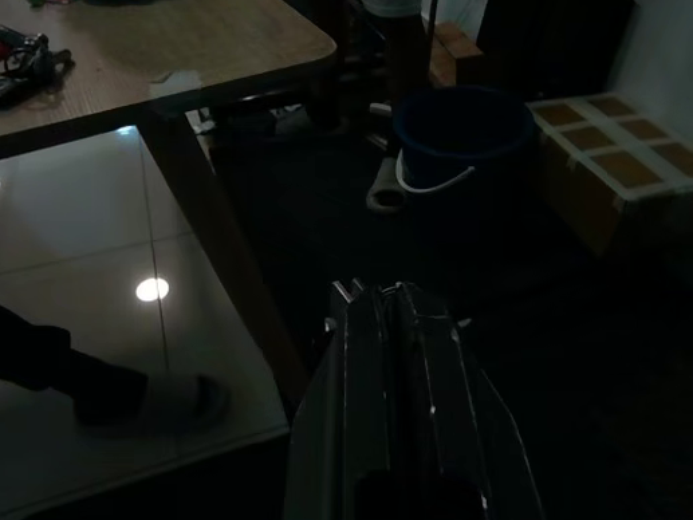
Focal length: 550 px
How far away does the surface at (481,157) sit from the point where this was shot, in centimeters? 103.8
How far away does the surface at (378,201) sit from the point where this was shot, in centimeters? 135.4
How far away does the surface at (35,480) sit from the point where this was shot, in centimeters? 92.8
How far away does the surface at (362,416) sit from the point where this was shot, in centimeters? 7.1
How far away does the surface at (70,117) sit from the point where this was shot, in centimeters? 35.1
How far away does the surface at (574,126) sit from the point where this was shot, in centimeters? 111.8
